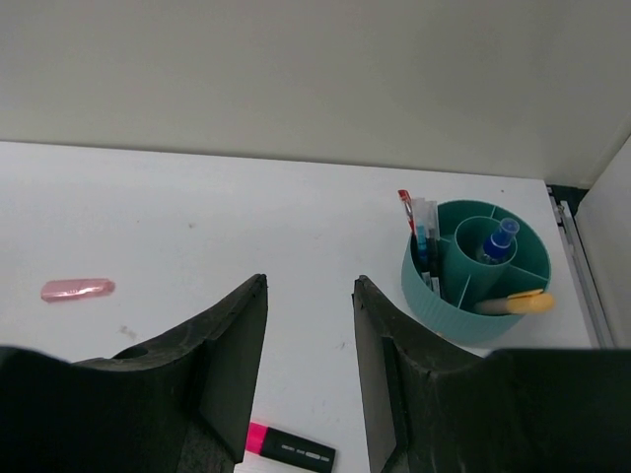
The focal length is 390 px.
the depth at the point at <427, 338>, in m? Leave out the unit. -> 0.086
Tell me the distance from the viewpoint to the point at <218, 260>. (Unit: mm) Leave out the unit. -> 525
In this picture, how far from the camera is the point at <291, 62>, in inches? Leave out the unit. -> 19.2
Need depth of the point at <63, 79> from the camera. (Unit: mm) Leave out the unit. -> 552
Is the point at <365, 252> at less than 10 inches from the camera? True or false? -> false
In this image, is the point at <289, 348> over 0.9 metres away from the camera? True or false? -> false
